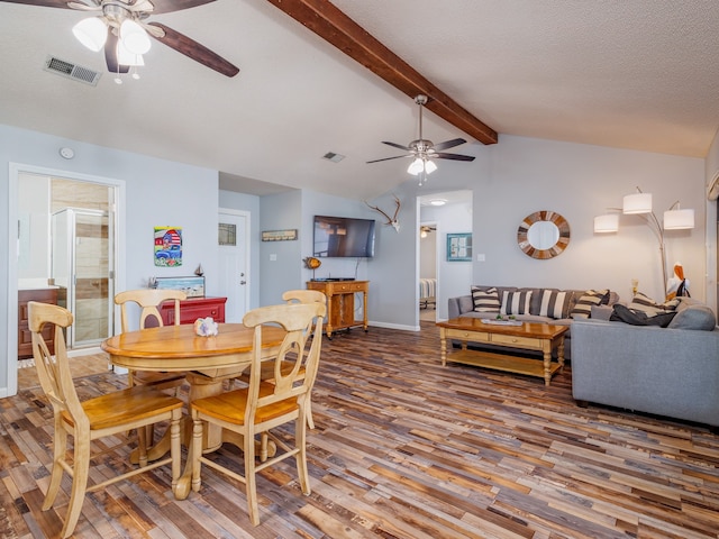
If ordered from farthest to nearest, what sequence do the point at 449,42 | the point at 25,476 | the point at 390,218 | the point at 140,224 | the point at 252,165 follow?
1. the point at 390,218
2. the point at 252,165
3. the point at 140,224
4. the point at 449,42
5. the point at 25,476

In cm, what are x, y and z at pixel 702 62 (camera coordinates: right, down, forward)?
(219, -132, 245)

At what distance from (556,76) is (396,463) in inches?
125

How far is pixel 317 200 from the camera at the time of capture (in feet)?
21.5

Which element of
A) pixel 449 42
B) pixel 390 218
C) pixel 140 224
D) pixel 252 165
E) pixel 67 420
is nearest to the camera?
pixel 67 420

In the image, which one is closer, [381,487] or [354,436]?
[381,487]

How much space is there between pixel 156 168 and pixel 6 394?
2.66m

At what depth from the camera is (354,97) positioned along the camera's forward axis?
416 centimetres

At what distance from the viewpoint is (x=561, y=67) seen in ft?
9.74

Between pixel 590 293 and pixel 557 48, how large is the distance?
3.26 m

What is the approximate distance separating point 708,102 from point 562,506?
10.6 feet

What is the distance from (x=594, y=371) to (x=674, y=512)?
4.47 ft

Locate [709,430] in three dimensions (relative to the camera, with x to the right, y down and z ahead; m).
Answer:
(2.53, 1.17, 2.78)

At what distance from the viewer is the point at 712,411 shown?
8.91 ft

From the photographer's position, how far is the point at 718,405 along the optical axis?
2693mm

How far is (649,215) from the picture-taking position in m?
4.77

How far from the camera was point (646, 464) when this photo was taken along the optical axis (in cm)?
231

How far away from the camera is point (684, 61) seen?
8.14 ft

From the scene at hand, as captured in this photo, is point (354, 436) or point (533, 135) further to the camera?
point (533, 135)

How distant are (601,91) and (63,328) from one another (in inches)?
161

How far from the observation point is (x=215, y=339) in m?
2.26

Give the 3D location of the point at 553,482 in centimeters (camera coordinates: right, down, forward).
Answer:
(107, 117, 212)

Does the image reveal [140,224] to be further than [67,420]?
Yes
